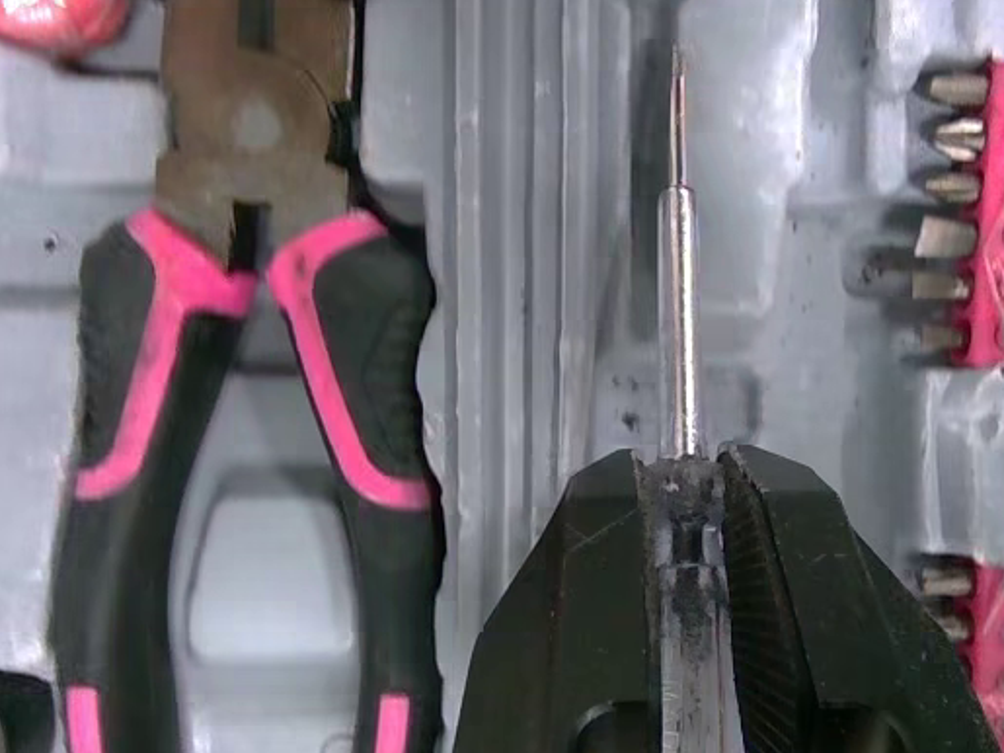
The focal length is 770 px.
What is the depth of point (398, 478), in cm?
11.3
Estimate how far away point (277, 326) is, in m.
0.121
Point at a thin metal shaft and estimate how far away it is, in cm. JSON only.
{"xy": [679, 287], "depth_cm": 11.0}
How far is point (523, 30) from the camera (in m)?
0.111
